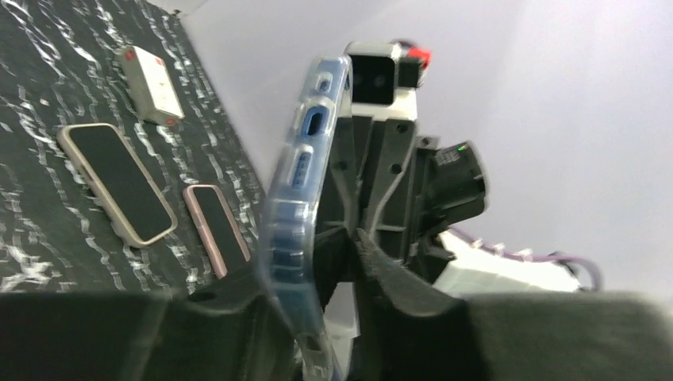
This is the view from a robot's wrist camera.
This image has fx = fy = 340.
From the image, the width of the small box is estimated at 2.5 inches.
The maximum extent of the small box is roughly 4.7 inches.
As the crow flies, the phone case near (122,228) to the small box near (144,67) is 10.3 inches.
